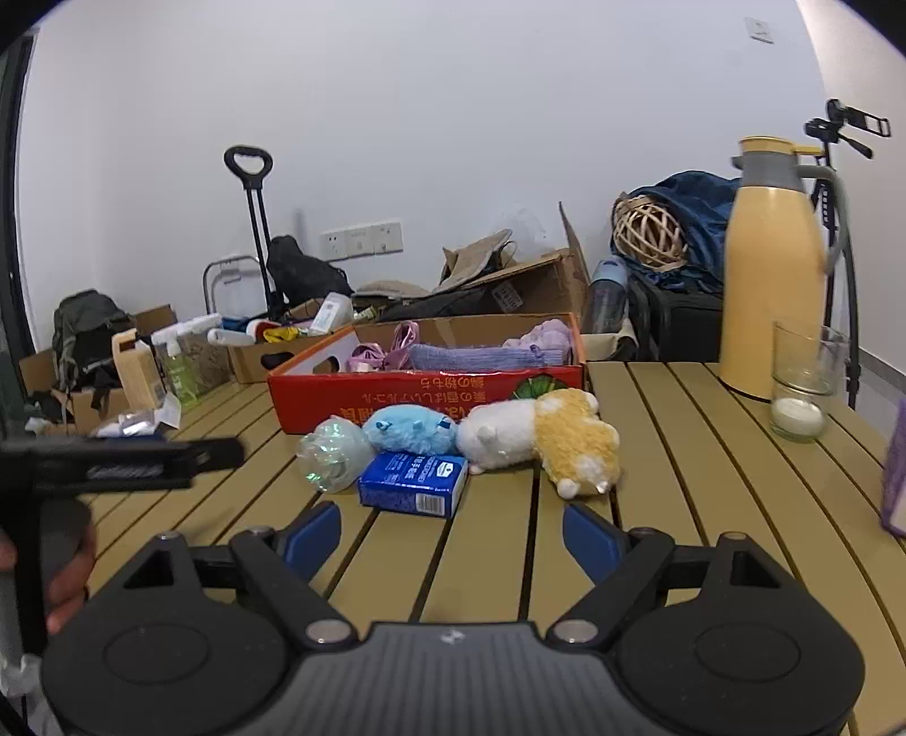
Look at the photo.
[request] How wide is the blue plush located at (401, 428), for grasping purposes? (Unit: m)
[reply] About 0.038 metres
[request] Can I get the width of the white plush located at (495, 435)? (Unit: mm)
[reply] About 61 millimetres
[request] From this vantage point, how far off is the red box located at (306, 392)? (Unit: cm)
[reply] About 41.6 centimetres
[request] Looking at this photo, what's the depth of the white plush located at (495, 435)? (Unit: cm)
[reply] About 32.2 centimetres
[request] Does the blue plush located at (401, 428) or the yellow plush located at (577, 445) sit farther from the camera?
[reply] The blue plush
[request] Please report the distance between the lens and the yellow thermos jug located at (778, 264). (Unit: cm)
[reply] About 33.1 centimetres
